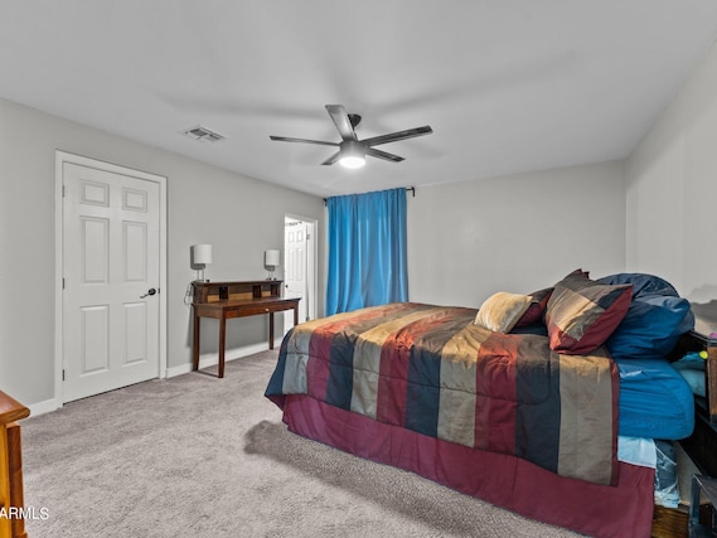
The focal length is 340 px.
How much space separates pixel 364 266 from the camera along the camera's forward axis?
17.7ft

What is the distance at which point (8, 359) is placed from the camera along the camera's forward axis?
2533 millimetres

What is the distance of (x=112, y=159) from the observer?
3.14 metres

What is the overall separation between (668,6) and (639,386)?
175 centimetres

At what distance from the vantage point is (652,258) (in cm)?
293

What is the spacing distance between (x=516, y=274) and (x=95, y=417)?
4.52m

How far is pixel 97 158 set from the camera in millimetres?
3032

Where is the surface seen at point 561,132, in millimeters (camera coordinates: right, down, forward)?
(1833, -1229, 3043)

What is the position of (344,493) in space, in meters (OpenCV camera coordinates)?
(-0.07, 1.16, 1.74)

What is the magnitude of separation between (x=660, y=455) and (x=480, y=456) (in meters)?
0.73

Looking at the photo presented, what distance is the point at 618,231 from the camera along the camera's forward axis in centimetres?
379

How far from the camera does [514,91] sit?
235 centimetres

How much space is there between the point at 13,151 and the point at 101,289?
1.21 meters

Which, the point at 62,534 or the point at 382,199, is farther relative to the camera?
the point at 382,199

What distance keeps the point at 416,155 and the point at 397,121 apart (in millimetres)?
920

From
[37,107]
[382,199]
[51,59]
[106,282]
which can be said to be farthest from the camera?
[382,199]

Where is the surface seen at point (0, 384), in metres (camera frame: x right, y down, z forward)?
(-2.61, 0.84, 2.49)

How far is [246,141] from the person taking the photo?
3270 millimetres

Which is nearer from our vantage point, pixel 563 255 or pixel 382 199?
pixel 563 255

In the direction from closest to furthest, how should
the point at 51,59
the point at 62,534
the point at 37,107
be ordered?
1. the point at 62,534
2. the point at 51,59
3. the point at 37,107

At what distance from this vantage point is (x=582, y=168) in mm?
3948

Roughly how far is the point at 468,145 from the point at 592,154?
140cm

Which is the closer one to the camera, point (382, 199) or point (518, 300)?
point (518, 300)
